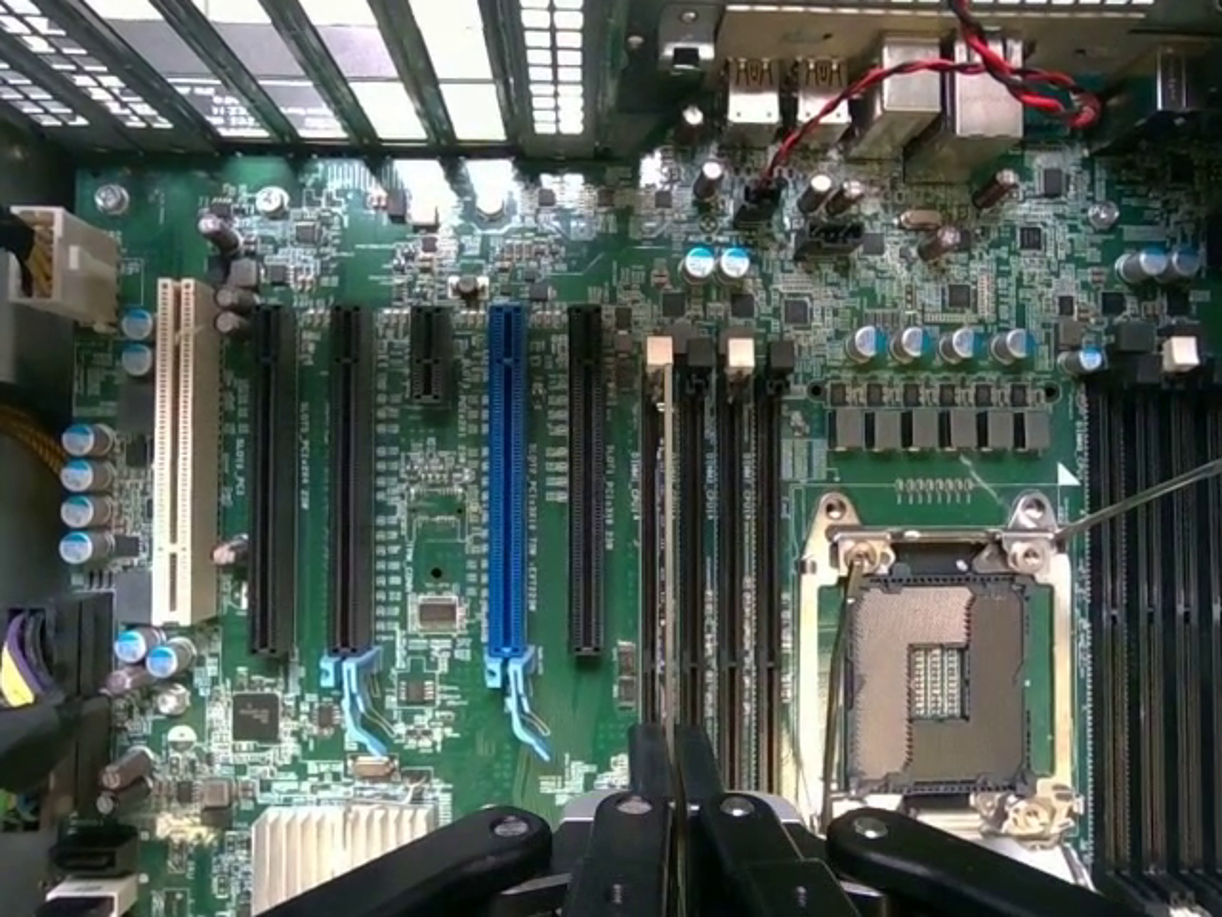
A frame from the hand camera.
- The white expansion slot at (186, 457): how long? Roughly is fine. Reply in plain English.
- Around 8 centimetres, longest side.
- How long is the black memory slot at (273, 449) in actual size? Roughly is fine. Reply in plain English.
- 9 centimetres, roughly.
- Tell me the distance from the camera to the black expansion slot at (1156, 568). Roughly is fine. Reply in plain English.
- Estimated at 20 centimetres.
